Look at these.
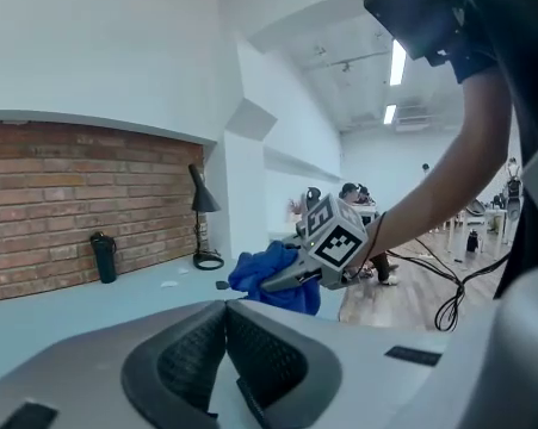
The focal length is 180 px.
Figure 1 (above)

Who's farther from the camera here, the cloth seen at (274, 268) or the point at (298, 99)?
point at (298, 99)
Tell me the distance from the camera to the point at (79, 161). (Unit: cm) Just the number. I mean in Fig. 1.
44.5
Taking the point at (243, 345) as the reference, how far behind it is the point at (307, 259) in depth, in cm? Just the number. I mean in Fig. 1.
19.7
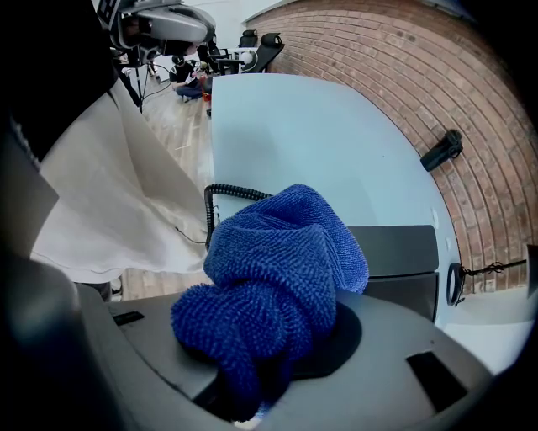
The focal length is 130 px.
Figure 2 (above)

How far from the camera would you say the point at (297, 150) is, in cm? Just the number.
21.9
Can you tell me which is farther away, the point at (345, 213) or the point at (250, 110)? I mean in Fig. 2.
point at (250, 110)
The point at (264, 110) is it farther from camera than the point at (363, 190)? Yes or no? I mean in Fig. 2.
Yes
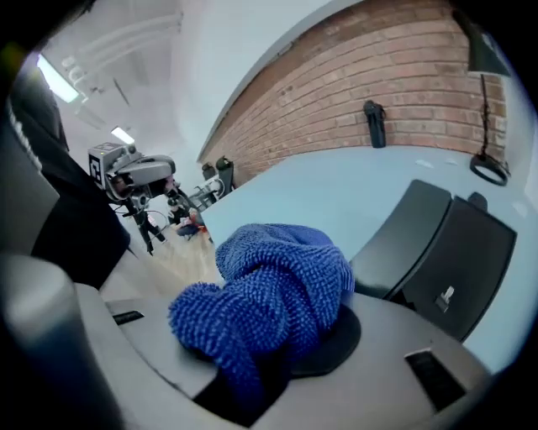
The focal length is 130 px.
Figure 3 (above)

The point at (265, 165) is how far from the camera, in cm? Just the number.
134.8
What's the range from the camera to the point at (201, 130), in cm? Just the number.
168.9
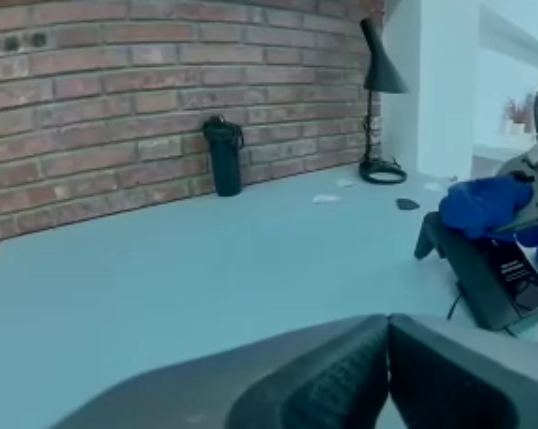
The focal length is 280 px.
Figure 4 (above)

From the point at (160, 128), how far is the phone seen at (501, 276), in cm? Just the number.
80.6
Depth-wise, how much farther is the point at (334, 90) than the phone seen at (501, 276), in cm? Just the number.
62.0
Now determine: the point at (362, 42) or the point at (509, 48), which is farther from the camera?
point at (509, 48)
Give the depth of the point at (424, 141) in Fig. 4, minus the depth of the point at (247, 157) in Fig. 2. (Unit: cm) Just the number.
68.4
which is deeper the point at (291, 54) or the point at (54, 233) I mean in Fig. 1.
point at (291, 54)
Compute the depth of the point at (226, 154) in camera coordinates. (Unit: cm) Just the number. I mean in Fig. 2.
20.4
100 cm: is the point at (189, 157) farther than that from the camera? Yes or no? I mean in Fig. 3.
Yes
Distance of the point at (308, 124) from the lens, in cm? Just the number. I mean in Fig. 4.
90.5
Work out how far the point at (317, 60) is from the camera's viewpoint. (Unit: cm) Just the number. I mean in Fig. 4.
83.6
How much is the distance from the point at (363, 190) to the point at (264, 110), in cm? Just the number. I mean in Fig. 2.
29.1
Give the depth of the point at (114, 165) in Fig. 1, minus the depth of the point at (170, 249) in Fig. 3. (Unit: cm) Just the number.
-184.0
